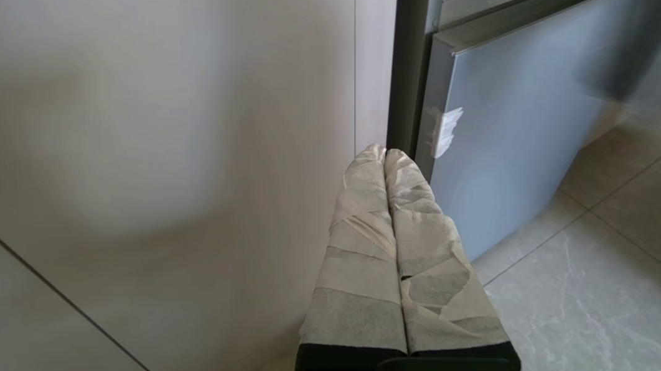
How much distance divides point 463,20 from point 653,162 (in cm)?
128.0

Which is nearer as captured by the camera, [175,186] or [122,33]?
[122,33]

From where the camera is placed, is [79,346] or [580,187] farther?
[580,187]

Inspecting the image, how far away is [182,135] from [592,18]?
0.68 m

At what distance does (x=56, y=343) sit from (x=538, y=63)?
825mm

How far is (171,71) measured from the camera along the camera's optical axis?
0.41 metres

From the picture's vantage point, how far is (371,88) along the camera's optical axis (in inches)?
23.59

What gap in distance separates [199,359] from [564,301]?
3.143 ft

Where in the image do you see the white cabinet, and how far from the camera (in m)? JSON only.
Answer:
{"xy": [135, 141], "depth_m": 0.436}

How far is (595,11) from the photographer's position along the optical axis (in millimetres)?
650

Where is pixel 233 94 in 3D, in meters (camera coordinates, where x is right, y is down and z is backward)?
(-0.112, -0.104, -0.468)

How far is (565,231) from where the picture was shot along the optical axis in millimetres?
1236

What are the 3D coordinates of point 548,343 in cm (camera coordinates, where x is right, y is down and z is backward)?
(57.0, 41.7, -103.1)

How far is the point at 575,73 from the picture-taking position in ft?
2.46

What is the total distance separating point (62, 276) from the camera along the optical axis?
19.25 inches

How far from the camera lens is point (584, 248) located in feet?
3.92

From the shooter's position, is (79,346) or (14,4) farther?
(79,346)

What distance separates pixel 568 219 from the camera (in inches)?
49.67
